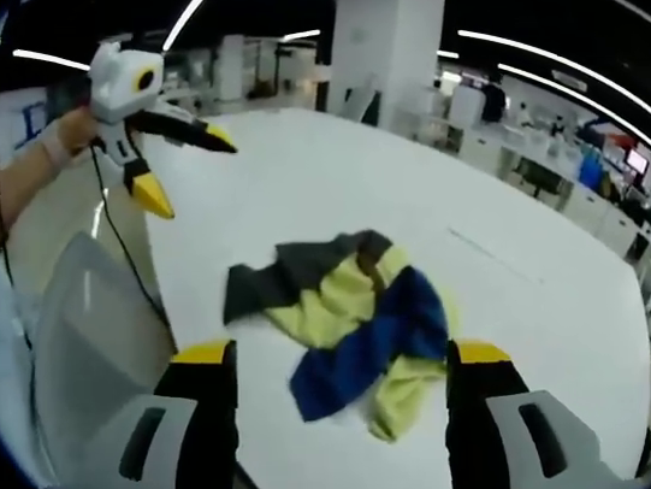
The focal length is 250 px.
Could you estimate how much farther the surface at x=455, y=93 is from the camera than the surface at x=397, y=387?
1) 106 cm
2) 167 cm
2)
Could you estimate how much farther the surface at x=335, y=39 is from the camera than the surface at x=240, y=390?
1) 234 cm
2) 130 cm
1)
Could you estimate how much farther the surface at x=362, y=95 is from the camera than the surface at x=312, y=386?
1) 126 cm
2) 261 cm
1)
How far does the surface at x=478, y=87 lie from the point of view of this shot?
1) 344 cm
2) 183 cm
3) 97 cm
1)
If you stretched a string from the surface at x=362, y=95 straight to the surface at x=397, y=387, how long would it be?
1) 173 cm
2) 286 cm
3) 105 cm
1)
